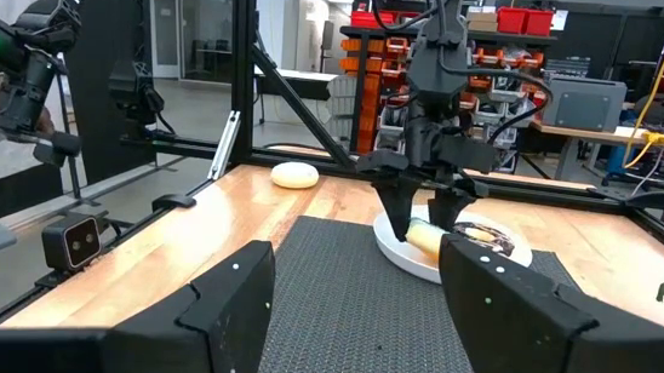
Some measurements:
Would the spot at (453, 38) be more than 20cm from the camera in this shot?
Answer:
yes
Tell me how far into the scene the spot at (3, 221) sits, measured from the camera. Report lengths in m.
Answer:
around 1.970m
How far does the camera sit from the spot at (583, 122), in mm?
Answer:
around 2078mm
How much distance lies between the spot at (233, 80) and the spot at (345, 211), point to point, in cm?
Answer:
around 33.5cm
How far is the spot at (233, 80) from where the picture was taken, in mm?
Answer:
around 734mm
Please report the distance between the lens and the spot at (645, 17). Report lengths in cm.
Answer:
around 345.7cm
